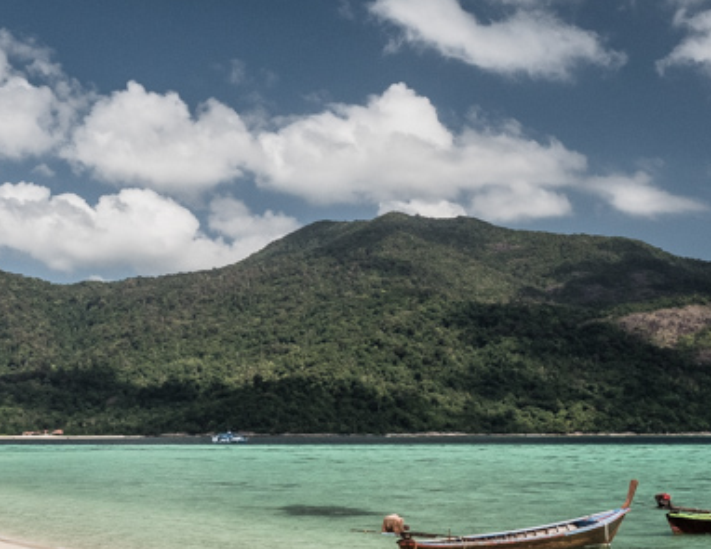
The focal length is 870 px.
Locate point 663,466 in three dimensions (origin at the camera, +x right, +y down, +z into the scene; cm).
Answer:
(2741, 1724, 7762)

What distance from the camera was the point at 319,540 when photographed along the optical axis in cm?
3287

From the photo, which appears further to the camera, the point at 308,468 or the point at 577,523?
the point at 308,468

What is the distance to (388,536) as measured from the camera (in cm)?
3360

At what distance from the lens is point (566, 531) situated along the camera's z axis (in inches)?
1101

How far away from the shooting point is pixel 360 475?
66.5 meters

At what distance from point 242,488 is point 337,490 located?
626cm

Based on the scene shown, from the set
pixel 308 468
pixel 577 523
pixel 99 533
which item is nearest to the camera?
pixel 577 523

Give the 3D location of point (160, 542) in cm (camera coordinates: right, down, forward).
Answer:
(-710, 987, 3218)

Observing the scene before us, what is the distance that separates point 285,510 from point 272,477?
913 inches

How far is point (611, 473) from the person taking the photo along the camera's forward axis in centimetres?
6812

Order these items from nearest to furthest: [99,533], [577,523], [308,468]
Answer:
1. [577,523]
2. [99,533]
3. [308,468]

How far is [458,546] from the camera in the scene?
27.3 metres

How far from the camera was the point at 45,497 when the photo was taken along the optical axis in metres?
49.9

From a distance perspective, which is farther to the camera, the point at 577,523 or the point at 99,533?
the point at 99,533

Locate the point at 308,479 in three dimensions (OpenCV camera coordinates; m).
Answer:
(-3.42, 14.95, 63.36)

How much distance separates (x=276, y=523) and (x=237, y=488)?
18.5 m

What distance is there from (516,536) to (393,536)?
7.27 meters

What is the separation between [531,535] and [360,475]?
39.9 metres

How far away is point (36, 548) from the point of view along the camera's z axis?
97.7ft

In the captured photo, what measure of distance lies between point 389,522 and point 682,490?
110ft

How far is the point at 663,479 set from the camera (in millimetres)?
63602
